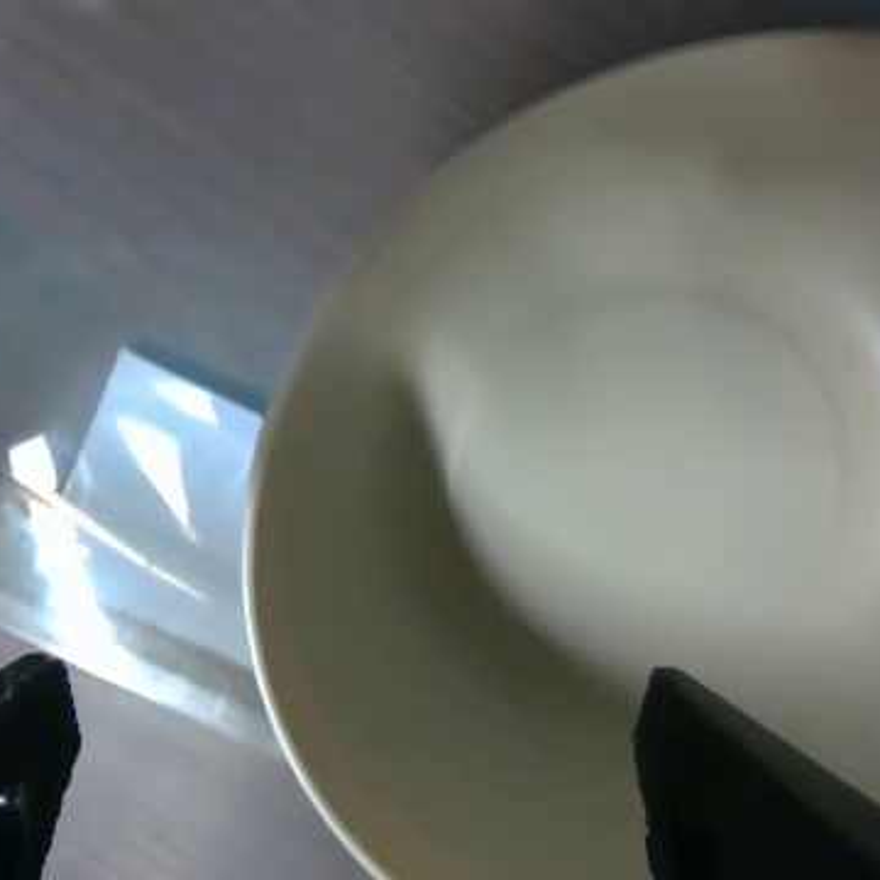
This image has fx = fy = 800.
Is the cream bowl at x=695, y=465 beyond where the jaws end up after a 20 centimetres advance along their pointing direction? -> No.
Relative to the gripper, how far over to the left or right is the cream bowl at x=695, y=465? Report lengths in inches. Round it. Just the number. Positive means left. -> -3
